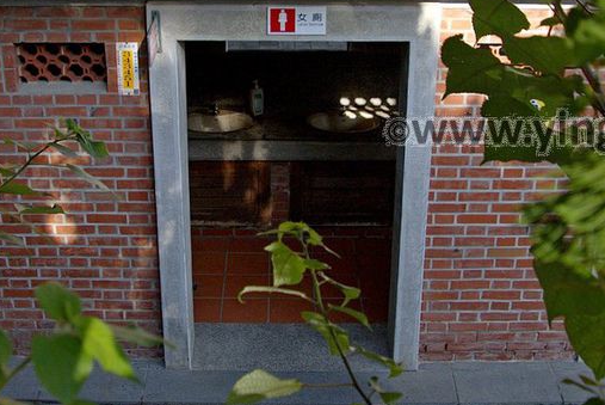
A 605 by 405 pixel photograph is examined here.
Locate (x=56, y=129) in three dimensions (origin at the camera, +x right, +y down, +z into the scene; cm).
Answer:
(-70, -21, 229)

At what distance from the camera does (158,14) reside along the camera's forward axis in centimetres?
470

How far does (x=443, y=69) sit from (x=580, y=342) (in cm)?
406

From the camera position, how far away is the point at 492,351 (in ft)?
18.9

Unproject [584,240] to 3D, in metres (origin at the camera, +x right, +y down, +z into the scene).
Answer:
(0.28, 0.04, 0.84)

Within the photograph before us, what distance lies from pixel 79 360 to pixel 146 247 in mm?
4759

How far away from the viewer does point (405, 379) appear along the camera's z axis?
5663mm

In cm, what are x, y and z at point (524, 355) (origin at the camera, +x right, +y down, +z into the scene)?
(152, 103, 577)

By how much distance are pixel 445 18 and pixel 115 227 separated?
8.10 ft

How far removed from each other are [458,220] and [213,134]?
2.82 m

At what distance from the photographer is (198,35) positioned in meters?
4.77

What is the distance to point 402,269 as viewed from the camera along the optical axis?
541 cm

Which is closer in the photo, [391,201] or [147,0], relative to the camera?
[147,0]

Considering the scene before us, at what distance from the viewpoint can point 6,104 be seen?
4960 mm

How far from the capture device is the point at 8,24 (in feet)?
15.6

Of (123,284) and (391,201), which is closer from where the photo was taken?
(123,284)

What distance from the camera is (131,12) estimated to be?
4720mm

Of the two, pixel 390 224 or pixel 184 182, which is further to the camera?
pixel 390 224

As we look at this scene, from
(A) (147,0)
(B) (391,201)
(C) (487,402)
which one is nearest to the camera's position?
(A) (147,0)

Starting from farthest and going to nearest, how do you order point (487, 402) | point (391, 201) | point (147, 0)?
1. point (391, 201)
2. point (487, 402)
3. point (147, 0)

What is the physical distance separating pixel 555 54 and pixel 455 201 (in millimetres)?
4240

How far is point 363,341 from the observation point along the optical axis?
599cm

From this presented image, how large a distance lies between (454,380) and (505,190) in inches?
53.5
